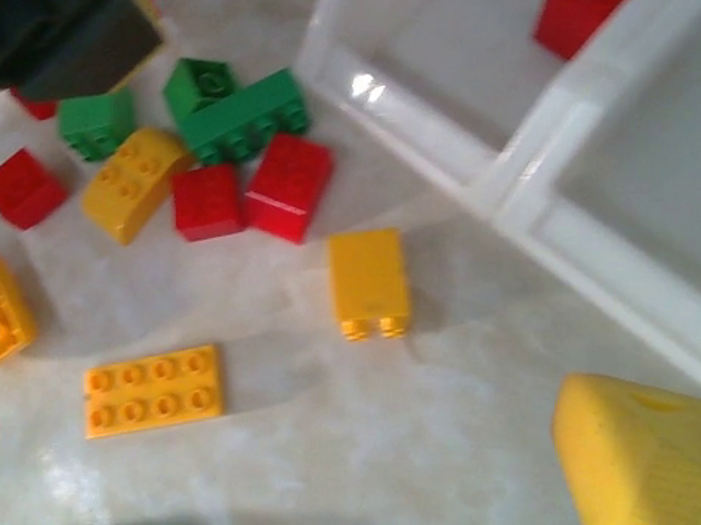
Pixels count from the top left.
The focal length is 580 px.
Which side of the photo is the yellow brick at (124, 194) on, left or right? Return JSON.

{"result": "left"}

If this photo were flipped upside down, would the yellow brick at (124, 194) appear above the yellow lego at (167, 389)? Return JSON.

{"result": "no"}

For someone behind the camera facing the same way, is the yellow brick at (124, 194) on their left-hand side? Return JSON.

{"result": "yes"}

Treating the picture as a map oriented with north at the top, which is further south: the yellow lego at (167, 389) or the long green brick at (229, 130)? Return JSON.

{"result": "the yellow lego"}

